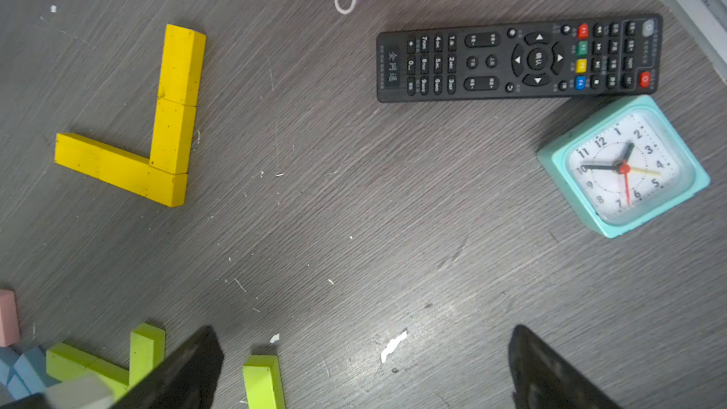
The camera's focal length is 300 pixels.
Prompt: Looking at the gripper, is the small lime green block near <263, 382> off to its left or its right?
Response: left

Prompt: up or down in the picture so the gripper points at the small lime green block near <263, 382>
Response: down

Prompt: How much distance separates the camera from the small lime green block near <263, 382> (centimeters)?
Response: 27.7cm

